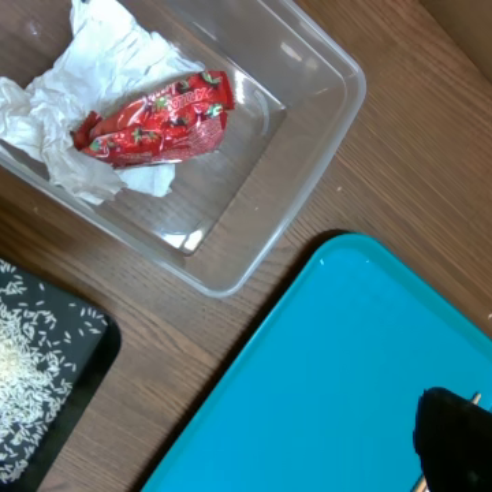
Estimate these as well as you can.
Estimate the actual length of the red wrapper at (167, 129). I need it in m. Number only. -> 0.112
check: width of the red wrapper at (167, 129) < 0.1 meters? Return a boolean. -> true
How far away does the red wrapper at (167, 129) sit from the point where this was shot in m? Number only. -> 0.308
